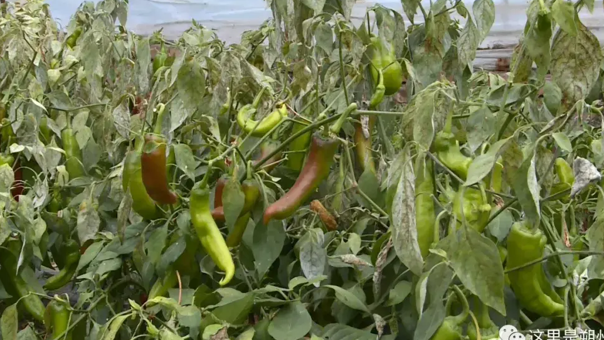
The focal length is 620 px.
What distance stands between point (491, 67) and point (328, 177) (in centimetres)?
213

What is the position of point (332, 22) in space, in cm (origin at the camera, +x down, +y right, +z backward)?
(-30, 6, -127)

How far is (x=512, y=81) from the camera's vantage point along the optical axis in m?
0.94

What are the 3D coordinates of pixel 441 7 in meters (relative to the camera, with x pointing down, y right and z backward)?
(-0.28, 0.24, -1.07)

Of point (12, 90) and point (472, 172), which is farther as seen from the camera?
point (12, 90)

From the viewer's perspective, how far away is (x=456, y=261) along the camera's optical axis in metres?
0.62

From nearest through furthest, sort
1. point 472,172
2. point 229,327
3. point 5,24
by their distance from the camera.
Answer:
point 472,172
point 229,327
point 5,24

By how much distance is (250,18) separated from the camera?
11.5ft

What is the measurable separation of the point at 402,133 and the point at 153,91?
0.54m

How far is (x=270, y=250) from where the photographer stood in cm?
94

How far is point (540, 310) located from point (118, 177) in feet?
2.68

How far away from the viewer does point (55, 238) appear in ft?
4.26

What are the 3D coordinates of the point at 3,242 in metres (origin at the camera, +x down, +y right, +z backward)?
(0.13, -0.55, -1.14)

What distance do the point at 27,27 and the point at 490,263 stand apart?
5.13 ft

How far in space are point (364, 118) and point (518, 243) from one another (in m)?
0.47

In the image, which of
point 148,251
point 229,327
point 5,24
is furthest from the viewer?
point 5,24

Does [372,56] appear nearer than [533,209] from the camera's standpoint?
No

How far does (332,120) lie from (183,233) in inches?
12.2

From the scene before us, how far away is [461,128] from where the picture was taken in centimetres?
109

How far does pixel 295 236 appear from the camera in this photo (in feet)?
3.52

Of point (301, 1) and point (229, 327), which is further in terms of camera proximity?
point (301, 1)

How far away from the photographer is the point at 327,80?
3.87 feet

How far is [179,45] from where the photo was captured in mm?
1532
